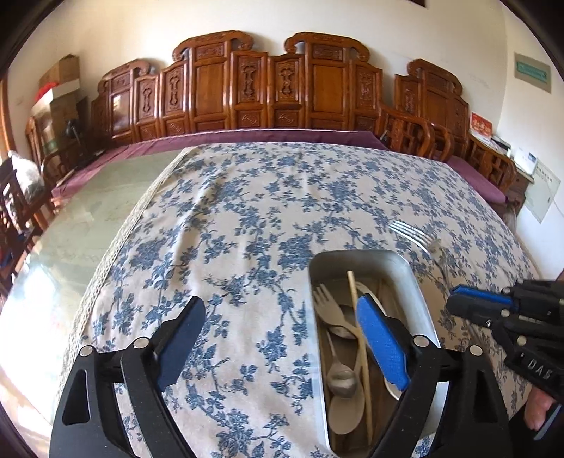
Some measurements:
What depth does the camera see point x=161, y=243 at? 31.1 centimetres
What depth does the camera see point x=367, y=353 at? 19.4 centimetres
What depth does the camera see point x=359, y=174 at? 49.1 centimetres
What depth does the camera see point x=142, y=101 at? 101.4 centimetres
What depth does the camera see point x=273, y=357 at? 19.9 centimetres
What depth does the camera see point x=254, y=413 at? 15.4 centimetres
